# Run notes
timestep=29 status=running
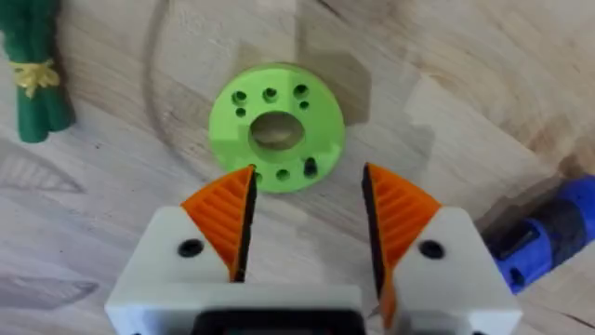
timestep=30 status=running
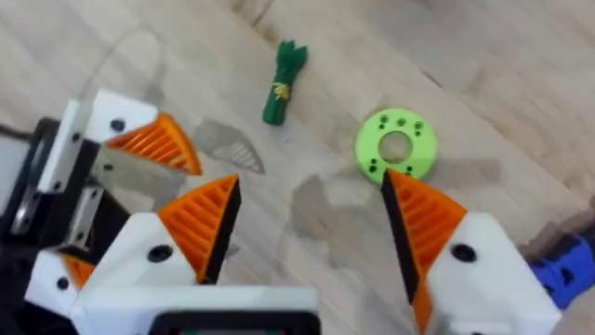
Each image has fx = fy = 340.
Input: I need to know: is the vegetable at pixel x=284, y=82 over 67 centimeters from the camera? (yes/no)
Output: No
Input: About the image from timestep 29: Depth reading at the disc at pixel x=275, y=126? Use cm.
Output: 23.7
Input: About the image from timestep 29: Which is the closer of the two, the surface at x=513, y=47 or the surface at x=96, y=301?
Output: surface at x=513, y=47
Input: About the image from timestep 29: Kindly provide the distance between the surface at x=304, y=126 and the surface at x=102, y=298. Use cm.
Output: 25.9
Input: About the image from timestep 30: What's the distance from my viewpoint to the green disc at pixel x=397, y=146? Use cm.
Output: 39.9
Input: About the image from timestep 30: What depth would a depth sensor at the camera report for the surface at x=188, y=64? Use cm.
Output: 44.4
